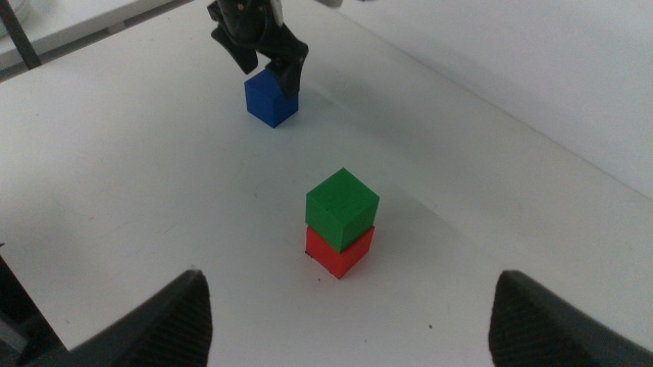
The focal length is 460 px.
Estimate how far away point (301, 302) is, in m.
0.478
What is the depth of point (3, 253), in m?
0.494
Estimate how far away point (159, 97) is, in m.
0.646
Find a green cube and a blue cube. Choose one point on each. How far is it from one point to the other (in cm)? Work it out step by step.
Green cube: at (341, 202), depth ≈ 42.7 cm
Blue cube: at (270, 106), depth ≈ 59.8 cm
Offset in the image plane ≈ 14.5 cm
Depth offset = 59.8 − 42.7 = 17.1 cm
Total distance = √(offset in the image plane² + depth offset²) = √(14.5² + 17.1²) = 22.4 cm
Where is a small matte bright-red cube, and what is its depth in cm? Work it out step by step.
Pixel: (337, 261)
Opposite edges: (307, 253), (366, 252)
Apparent size = √((366 − 307)² + (253 − 252)²) = 59 px
Actual size ≈ 6.5 cm
Distance from the camera = focal length × actual size / apparent size = 460 × 6.5 / 59 = 50.7 cm
